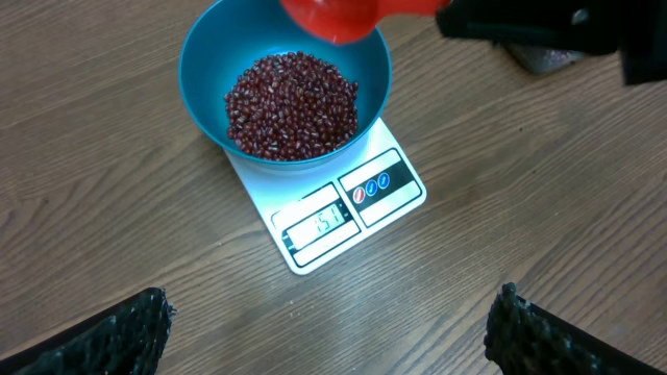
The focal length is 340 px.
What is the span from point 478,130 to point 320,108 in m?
0.186

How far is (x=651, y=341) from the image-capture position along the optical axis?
322 millimetres

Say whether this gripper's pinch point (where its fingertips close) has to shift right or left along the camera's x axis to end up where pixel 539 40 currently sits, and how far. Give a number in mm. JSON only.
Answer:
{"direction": "right", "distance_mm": 102}

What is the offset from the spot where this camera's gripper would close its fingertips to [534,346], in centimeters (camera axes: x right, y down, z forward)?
(4.8, 0.3, -1.7)

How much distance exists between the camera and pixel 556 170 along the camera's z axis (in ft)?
1.206

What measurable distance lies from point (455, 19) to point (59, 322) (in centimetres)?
38.8

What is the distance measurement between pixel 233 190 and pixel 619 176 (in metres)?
0.417

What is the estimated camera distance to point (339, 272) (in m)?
0.322

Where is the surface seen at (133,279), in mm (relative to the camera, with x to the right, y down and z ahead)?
(-185, 84, 309)

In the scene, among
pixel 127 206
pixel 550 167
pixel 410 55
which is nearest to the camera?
pixel 127 206

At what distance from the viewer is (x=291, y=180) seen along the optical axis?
32.2 centimetres

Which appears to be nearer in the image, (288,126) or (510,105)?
(288,126)

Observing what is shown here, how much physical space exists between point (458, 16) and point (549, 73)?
0.306 meters

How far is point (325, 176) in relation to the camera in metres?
0.326

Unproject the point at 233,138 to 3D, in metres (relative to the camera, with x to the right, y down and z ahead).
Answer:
(-0.090, -0.045, 0.303)

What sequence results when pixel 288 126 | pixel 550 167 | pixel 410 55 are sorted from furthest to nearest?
1. pixel 410 55
2. pixel 550 167
3. pixel 288 126

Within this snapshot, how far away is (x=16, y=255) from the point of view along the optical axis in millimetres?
309

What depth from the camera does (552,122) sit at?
0.385 meters

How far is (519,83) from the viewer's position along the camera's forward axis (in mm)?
397

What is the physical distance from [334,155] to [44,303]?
29.1 centimetres

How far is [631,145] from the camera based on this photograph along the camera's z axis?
15.06 inches

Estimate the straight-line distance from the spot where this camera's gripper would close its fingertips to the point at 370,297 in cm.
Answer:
23.5

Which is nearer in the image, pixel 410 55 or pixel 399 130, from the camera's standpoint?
pixel 399 130

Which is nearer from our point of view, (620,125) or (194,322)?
(194,322)

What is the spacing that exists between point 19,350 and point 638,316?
56.8cm

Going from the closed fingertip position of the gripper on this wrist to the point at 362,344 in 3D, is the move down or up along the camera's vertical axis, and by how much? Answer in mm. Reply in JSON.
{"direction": "down", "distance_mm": 107}

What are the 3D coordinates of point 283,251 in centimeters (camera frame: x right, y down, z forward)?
(-4.6, 5.7, 30.9)
